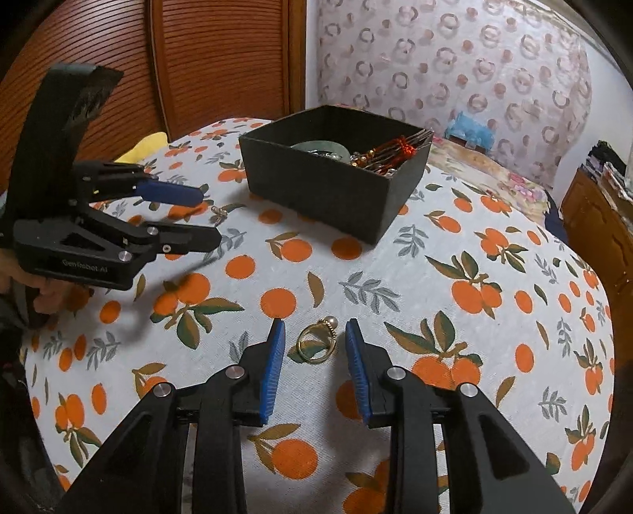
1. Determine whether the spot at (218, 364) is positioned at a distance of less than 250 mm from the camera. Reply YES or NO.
YES
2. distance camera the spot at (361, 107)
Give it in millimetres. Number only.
1797
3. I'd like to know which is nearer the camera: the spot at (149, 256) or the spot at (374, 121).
spot at (149, 256)
